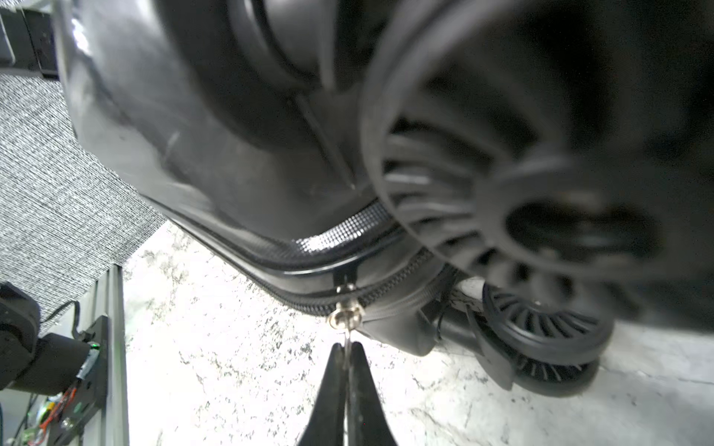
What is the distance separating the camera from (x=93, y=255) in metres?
0.588

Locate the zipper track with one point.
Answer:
(402, 283)

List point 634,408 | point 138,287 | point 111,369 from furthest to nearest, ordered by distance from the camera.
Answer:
point 138,287 > point 111,369 > point 634,408

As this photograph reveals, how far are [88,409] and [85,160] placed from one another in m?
0.492

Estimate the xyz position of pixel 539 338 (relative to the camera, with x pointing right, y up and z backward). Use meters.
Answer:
(0.090, -0.053, -0.117)

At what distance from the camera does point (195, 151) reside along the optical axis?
0.062m

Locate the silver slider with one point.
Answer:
(344, 314)

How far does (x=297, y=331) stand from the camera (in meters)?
0.244

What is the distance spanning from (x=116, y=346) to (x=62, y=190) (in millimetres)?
388

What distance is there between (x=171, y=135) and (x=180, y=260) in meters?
0.503

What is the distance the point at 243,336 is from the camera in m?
0.276

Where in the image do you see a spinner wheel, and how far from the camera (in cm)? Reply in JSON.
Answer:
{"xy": [541, 327], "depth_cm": 12.0}

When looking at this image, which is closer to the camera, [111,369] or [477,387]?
[477,387]

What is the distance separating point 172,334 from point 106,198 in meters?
0.451

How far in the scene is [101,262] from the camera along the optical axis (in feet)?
1.974

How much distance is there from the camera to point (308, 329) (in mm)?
240

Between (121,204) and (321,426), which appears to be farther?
(121,204)

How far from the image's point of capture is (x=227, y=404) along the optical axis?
23.1 centimetres

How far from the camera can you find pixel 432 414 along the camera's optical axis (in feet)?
0.512

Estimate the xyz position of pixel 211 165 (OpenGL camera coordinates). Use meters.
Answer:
(-0.035, 0.012, -0.063)
